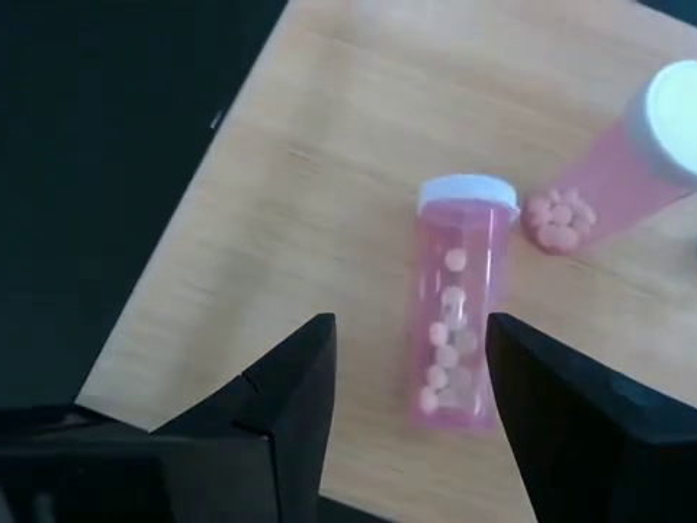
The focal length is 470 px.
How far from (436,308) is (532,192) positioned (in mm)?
57

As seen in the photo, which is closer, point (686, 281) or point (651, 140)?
point (651, 140)

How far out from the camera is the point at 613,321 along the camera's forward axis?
14.9 centimetres

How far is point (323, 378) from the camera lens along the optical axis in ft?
0.272

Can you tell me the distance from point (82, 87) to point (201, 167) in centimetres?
5.8

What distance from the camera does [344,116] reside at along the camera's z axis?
160 millimetres

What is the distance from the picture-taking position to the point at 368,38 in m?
0.166

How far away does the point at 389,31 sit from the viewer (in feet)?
0.553

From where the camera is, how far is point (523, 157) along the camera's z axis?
0.533 feet

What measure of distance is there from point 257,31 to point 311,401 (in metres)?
0.149

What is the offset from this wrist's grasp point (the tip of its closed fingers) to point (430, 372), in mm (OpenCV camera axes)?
(6, 14, 26)

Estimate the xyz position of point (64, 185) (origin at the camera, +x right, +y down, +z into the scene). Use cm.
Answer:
(-9.2, -2.5, 15.8)

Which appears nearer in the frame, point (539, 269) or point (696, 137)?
point (696, 137)

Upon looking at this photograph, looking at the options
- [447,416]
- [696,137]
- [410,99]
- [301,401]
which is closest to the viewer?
[301,401]

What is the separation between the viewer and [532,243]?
0.499ft

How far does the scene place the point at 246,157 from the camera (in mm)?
151

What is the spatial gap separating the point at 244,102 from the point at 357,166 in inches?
1.65

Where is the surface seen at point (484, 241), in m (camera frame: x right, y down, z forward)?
(0.040, -0.006, 0.138)

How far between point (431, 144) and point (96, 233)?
4.44 inches

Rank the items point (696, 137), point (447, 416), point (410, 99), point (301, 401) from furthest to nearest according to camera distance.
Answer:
point (410, 99)
point (447, 416)
point (696, 137)
point (301, 401)

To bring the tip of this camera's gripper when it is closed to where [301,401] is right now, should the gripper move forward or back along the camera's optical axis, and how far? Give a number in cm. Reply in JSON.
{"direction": "back", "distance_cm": 4.0}

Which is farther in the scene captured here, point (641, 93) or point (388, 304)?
point (388, 304)

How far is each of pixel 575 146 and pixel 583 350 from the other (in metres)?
0.073

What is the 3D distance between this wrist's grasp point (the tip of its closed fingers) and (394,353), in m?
0.035

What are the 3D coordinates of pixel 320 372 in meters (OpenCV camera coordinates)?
(-0.005, 0.019, 0.081)

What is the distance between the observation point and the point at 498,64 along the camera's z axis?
0.560 feet

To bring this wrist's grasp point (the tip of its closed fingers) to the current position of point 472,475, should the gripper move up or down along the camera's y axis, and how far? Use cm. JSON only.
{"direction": "down", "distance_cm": 4.3}
